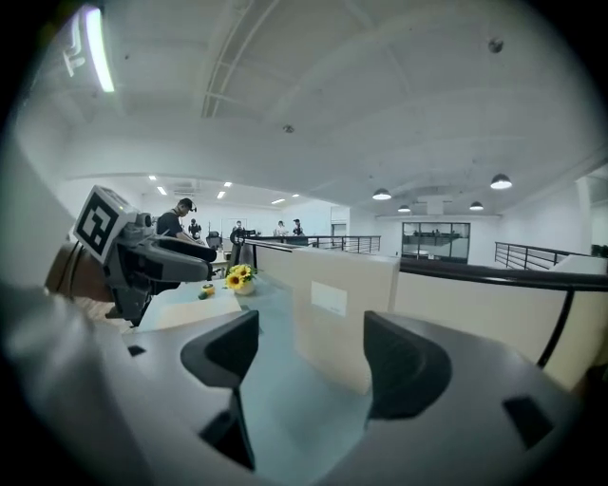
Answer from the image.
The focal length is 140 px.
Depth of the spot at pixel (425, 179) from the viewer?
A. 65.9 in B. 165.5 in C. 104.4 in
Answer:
B
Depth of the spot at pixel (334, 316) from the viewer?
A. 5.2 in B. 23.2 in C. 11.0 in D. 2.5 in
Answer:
C
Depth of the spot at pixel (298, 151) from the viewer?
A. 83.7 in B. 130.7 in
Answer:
B
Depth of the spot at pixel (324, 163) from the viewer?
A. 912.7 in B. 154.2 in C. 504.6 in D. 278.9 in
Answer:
B
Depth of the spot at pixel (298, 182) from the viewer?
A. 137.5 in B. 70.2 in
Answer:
A
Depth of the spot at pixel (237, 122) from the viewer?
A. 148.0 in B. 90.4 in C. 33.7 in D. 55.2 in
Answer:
B
